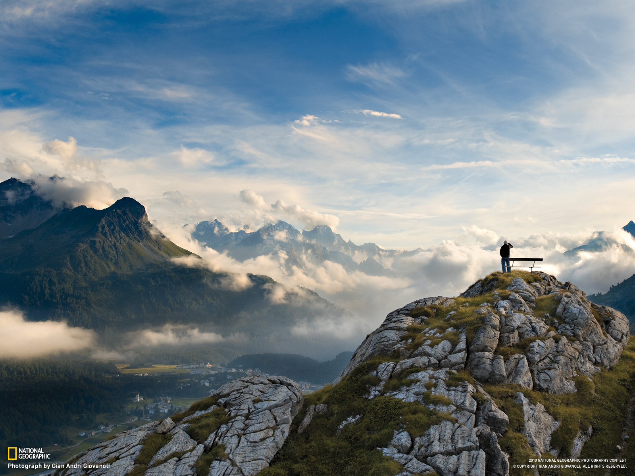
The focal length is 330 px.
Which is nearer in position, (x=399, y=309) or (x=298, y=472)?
(x=298, y=472)

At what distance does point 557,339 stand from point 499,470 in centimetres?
1828

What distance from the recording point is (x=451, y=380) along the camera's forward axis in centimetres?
2895

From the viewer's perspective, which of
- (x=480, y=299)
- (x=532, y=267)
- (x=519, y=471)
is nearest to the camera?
(x=519, y=471)

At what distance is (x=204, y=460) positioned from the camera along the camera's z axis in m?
25.6

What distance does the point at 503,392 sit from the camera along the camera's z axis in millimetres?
28594

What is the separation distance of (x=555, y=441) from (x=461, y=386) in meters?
8.08

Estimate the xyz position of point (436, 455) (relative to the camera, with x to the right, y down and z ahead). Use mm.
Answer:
(8333, 15238, 22844)

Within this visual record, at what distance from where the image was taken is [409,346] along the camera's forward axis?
114 ft

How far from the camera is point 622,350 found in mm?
38344

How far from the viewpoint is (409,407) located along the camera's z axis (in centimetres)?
2658

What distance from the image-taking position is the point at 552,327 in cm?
3647

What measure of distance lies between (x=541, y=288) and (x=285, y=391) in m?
36.9

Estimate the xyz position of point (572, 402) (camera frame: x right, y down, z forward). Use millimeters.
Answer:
(23398, 15082, 30047)

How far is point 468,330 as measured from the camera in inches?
1369

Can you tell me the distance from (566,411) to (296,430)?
78.7 ft

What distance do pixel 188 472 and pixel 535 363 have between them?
32.5 m

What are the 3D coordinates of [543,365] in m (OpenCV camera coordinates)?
(22.17, 12.47, 32.06)

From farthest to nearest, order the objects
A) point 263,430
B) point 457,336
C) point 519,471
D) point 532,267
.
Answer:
point 532,267
point 457,336
point 263,430
point 519,471

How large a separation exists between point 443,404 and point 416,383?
10.5 ft

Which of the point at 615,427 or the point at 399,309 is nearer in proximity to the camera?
the point at 615,427

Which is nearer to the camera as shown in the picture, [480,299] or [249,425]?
[249,425]

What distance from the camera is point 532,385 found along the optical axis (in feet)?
99.7
